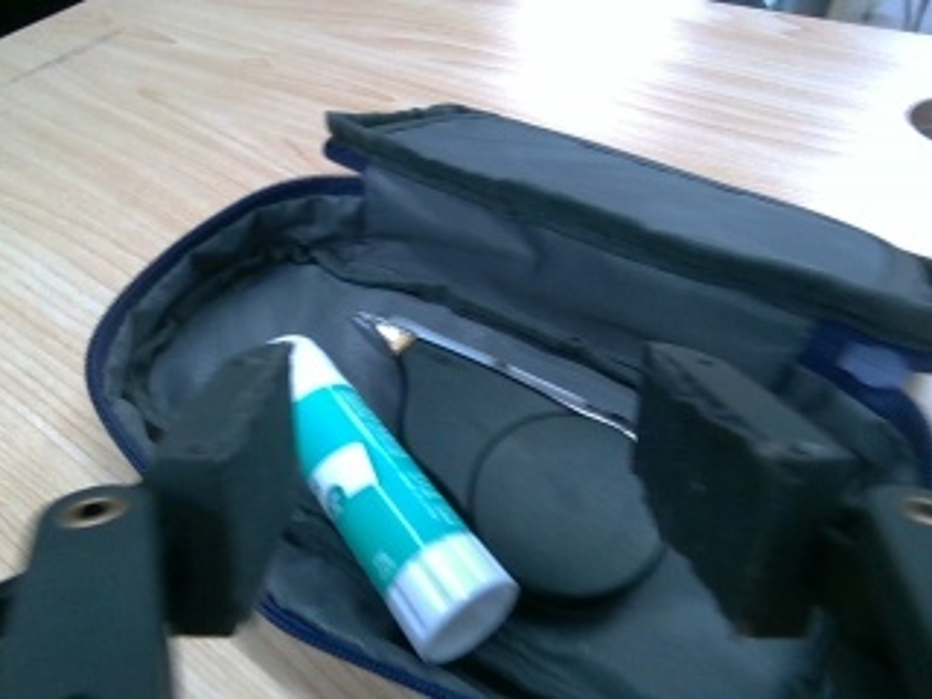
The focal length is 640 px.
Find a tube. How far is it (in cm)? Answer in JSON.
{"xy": [382, 487], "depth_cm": 15.4}
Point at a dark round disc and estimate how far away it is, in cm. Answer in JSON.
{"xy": [563, 505], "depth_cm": 16.9}
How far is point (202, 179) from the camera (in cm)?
30.3
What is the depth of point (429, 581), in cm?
13.7
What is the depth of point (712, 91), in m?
0.314
